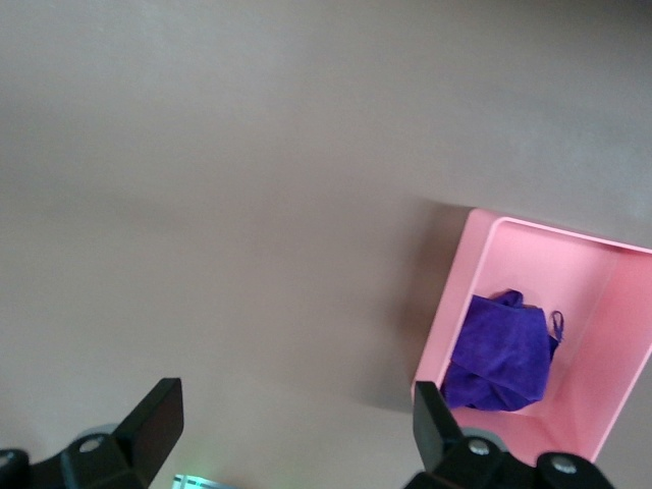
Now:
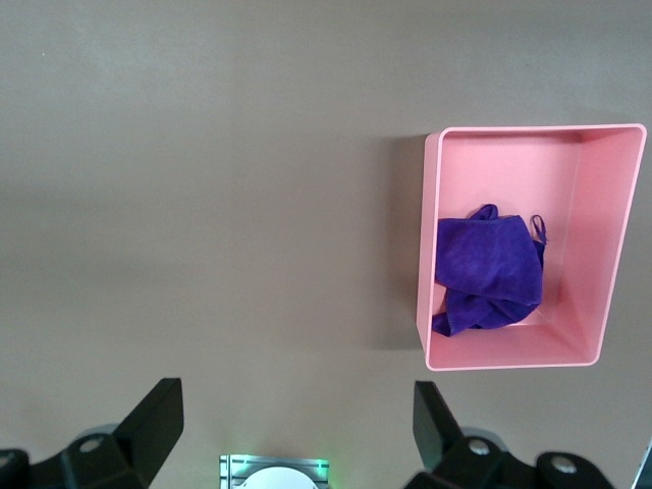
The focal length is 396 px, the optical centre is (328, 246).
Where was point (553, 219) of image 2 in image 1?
[573, 319]
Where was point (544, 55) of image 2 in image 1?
[607, 159]
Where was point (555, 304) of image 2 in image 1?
[553, 400]
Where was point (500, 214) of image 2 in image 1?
[524, 303]
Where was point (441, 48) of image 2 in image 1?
[510, 127]
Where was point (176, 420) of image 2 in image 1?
on the gripper
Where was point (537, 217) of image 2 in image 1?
[558, 314]
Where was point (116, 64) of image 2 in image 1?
[175, 59]
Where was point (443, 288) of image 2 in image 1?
[447, 360]
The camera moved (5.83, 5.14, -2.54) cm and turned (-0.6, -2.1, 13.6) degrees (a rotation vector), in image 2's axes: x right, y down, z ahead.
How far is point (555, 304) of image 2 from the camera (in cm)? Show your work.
Match in image 1: (553, 400)
Lens distortion: small
Corrected for the turn = (553, 400) rotated by (0.6, 2.1, -13.6) degrees = (602, 339)
Shift in x = 602 − 555 = 47 px
Pixels from centre = 602 − 328 = 274 px
Depth = (focal length × move right − pixels from centre × move ahead) / shift = (396 × 5.83 − 274 × (-2.54)) / 47 = (2308.68 − (-695.96)) / 47 = 3004.64 / 47 = 63.9 cm
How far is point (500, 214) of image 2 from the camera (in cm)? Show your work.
Match in image 1: (524, 303)
Lens distortion: small
Corrected for the turn = (524, 303) rotated by (0.6, 2.1, -13.6) degrees = (550, 250)
Shift in x = 550 − 500 = 50 px
Pixels from centre = 550 − 328 = 222 px
Depth = (focal length × move right − pixels from centre × move ahead) / shift = (396 × 5.83 − 222 × (-2.54)) / 50 = (2308.68 − (-563.88)) / 50 = 2872.56 / 50 = 57.5 cm
